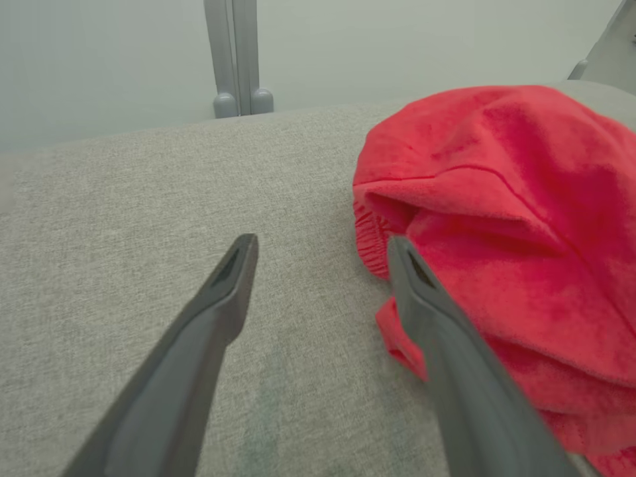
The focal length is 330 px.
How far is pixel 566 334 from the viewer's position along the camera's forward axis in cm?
9.7

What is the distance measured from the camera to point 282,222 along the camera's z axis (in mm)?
209

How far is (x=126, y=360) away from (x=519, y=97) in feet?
0.65

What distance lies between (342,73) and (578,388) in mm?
641

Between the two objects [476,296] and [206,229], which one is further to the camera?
[206,229]

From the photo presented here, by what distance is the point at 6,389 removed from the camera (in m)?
0.13

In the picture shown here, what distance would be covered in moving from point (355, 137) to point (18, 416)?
0.917 ft

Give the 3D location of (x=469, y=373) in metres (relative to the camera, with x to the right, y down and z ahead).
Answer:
(0.029, 0.026, 0.063)

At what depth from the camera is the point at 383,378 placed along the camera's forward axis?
0.15 meters

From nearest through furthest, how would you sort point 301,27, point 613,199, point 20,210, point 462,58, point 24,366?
1. point 613,199
2. point 24,366
3. point 20,210
4. point 301,27
5. point 462,58

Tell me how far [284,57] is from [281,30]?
0.04m

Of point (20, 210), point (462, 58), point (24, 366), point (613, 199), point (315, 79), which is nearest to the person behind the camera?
point (613, 199)

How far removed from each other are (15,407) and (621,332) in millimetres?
224

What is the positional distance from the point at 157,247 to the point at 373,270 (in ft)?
0.41

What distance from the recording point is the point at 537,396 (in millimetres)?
103

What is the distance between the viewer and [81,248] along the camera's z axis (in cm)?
18.2

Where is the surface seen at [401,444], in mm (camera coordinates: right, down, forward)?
(35, 88, 139)

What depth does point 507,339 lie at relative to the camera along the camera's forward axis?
10.4cm

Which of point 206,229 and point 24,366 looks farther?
point 206,229

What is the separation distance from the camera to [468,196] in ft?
0.35

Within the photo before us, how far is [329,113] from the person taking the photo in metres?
0.32

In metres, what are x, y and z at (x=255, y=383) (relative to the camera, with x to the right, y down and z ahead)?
(-0.028, 0.066, 0.147)
